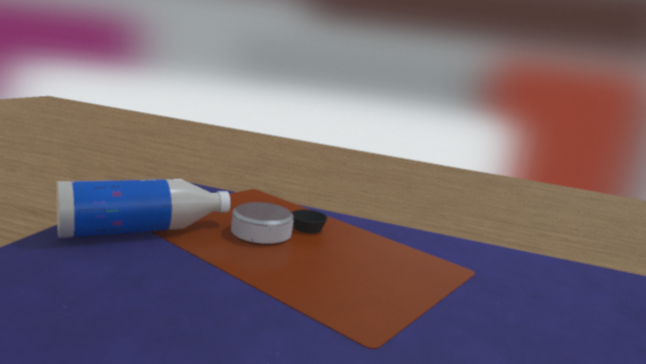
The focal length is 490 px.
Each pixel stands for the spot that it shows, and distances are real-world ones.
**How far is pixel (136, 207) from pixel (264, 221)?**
around 16.1 centimetres

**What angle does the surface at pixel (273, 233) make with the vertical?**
around 0°

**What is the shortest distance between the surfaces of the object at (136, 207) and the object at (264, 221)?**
around 0.8 centimetres

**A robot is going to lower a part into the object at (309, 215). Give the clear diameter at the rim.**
around 5.3 centimetres

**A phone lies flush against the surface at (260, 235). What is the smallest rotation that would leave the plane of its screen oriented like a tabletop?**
around 90°

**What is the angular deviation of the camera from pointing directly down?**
around 75°

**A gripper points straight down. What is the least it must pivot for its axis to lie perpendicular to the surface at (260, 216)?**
around 2°

